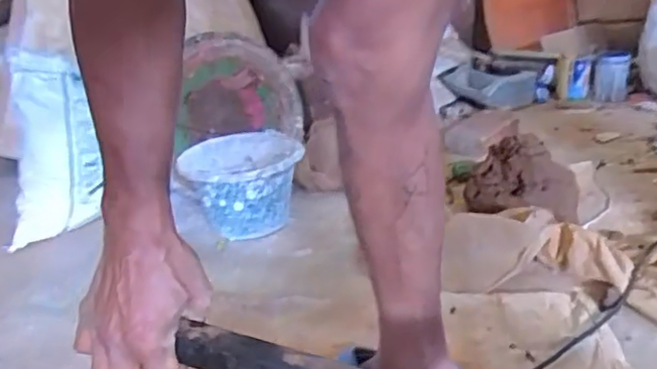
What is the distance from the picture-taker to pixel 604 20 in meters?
2.149

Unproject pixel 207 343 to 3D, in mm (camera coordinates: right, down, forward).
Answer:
(-91, 120, 458)

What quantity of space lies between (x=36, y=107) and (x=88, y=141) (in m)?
0.121

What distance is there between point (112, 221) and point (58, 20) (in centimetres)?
130.0

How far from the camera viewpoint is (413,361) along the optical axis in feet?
2.227

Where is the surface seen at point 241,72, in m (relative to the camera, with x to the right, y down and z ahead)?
(-0.198, -0.255, 1.381)

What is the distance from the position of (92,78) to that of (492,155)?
2.788 ft

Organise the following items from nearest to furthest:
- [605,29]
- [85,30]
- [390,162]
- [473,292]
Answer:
[85,30] < [390,162] < [473,292] < [605,29]

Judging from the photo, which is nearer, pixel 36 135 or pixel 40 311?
pixel 40 311

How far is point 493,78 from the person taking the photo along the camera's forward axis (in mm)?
1806

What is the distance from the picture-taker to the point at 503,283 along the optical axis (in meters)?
0.999

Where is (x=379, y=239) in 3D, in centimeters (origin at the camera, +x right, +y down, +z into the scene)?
(5.2, 5.6, 62.0)

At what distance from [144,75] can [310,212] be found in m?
0.954

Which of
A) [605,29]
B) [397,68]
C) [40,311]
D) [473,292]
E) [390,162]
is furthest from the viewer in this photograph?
[605,29]

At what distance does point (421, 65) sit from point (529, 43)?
1.838m

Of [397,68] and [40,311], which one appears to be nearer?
[397,68]

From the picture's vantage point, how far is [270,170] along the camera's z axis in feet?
3.730

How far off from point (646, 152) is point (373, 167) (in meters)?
1.141

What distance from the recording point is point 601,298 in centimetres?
91.6

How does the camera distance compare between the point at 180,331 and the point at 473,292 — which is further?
the point at 473,292

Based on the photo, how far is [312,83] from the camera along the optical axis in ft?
5.047

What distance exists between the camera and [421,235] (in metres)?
0.612

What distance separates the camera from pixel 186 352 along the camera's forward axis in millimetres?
464
